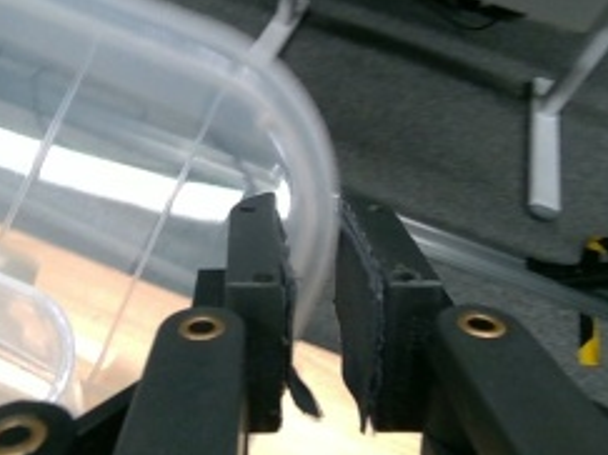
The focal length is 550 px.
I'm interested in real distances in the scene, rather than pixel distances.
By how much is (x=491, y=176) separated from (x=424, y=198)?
207 millimetres

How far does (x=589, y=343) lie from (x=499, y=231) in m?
0.285

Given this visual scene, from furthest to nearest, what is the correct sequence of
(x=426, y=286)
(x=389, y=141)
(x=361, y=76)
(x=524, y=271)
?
(x=361, y=76)
(x=389, y=141)
(x=524, y=271)
(x=426, y=286)

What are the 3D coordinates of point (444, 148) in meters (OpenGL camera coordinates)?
(0.343, 0.196, -1.364)

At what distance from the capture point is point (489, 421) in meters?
0.060

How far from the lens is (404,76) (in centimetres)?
149.5

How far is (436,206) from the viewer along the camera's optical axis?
1258 mm

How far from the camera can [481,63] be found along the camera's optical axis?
62.72 inches

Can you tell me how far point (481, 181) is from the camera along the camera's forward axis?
1330 millimetres

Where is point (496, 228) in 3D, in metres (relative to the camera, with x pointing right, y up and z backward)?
(0.430, -0.001, -1.259)

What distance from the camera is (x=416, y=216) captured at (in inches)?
48.47

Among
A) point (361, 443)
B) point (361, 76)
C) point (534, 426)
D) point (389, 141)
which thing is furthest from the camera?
point (361, 76)

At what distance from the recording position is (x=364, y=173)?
1266 millimetres

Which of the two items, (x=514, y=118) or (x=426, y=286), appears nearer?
(x=426, y=286)

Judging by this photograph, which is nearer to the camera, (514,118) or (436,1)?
(514,118)

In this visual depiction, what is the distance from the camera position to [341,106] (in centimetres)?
137.6

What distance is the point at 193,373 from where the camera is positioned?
0.062m

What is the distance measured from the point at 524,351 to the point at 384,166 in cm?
124.4

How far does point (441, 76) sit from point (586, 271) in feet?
2.151

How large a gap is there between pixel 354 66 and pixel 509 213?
558 mm

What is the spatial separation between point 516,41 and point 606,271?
33.87 inches

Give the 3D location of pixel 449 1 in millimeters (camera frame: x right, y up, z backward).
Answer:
(458, 720, -1726)

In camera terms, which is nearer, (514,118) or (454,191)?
(454,191)
